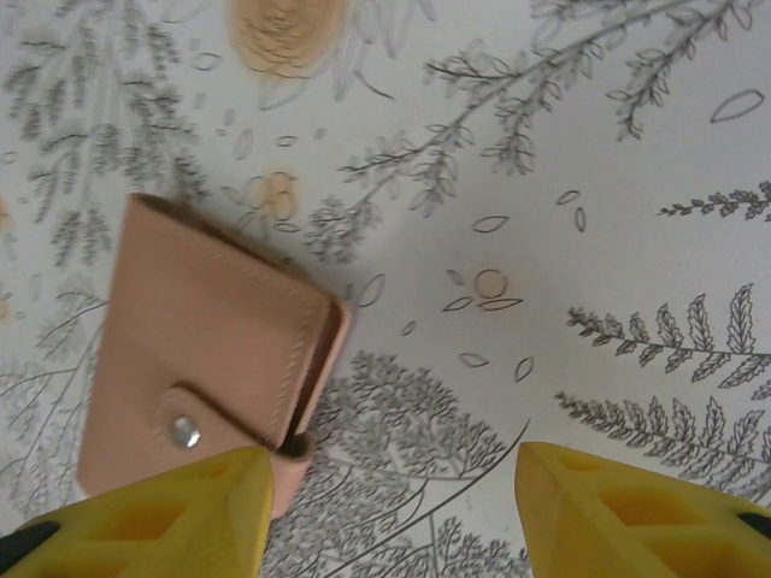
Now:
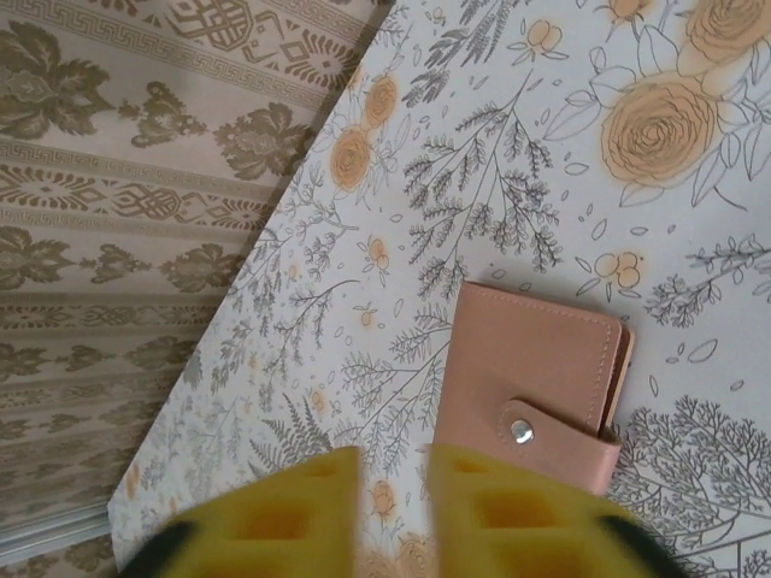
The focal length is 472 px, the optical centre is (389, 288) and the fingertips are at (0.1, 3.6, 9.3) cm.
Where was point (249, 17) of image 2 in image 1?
out of view
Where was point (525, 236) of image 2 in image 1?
[164, 165]
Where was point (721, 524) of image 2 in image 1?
[412, 497]
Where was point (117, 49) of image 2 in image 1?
out of view
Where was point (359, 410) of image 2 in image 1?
[17, 435]
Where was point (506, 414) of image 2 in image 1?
[167, 406]
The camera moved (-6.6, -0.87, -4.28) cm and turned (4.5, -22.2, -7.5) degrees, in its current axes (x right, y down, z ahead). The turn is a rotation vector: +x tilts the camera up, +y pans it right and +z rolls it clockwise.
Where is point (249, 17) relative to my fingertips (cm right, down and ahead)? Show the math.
Same point in image 1: out of view, so can't triangulate
Depth by eye ≈ 26.2 cm
Right of the camera ≈ -7.8 cm
Down from the camera ≈ -15.3 cm
From the fingertips = (right, down, depth) - fingertips = (-7.8, -15.3, 26.2) - (0.1, 3.6, 9.3) = (-7.9, -18.9, 16.9) cm
Between the fingers? no
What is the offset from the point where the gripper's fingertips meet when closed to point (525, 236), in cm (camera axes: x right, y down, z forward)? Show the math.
Same point in image 1: (164, 165)
Lens distortion: small
Corrected for the turn = (164, 165) rotated by (-4.5, 22.2, 7.5) degrees = (377, 199)
Disparity in x = 377 - 525 = -148 px
Pixels from centre = 377 - 389 = -12 px
Depth = (focal length · move right - pixels from centre · move ahead) / disparity = (472 · (-6.6) - (-12) · (-4.28)) / (-148) = (-3115.2 - 51.36) / (-148) = -3166.56 / (-148) = 21.4 cm
Right of the camera = (x - centre x) · depth / focal length = (525 - 389) · 21.4 / 472 = 6.2 cm
Down from the camera = (y - centre y) · depth / focal length = (236 - 288) · 21.4 / 472 = -2.4 cm
From the fingertips = (right, down, depth) - fingertips = (6.2, -2.4, 21.4) - (0.1, 3.6, 9.3) = (6.1, -6.0, 12.1) cm
Between the fingers? no
